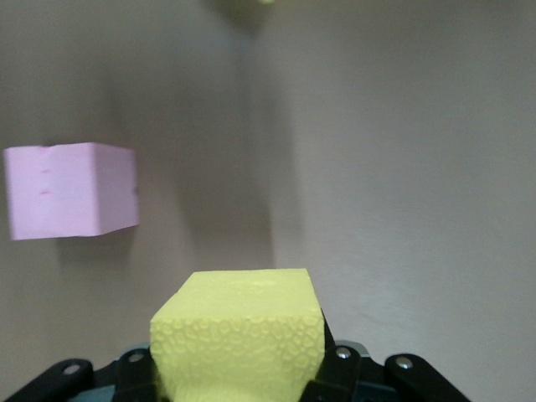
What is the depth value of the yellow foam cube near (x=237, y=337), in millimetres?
Roughly 111 mm from the viewpoint.
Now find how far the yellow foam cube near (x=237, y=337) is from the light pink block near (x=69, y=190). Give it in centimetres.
Around 16.1 cm.
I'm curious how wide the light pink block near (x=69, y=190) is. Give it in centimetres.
The light pink block near (x=69, y=190): about 5.8 cm.
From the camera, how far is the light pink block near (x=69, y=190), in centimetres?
Around 20.7 cm.
